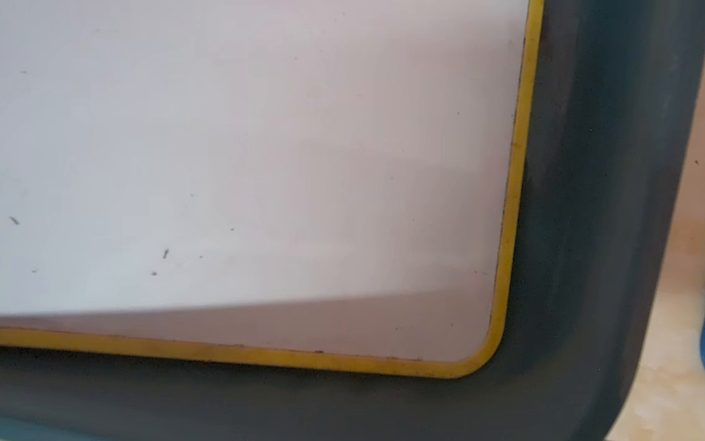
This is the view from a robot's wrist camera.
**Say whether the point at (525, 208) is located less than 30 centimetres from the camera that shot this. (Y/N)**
Y

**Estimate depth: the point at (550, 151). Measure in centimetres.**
15.0 centimetres

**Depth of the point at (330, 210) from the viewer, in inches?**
6.9 inches

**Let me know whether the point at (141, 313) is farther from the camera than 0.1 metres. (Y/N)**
Y

